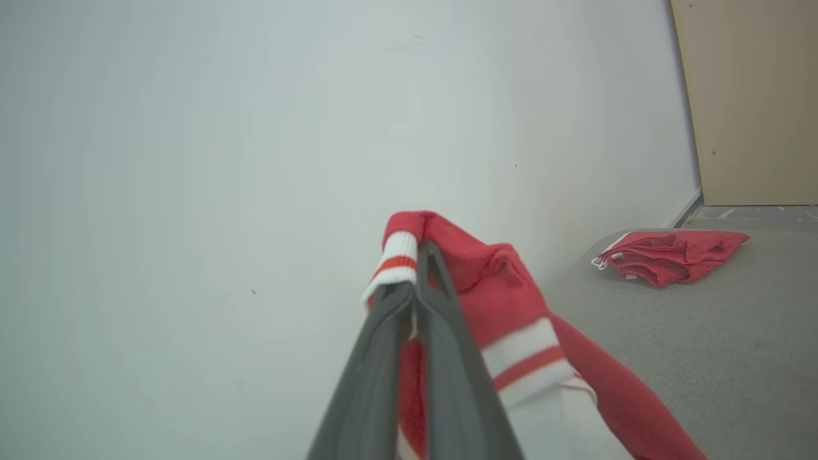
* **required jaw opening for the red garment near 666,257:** 7.4 centimetres
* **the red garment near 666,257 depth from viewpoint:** 44.2 centimetres
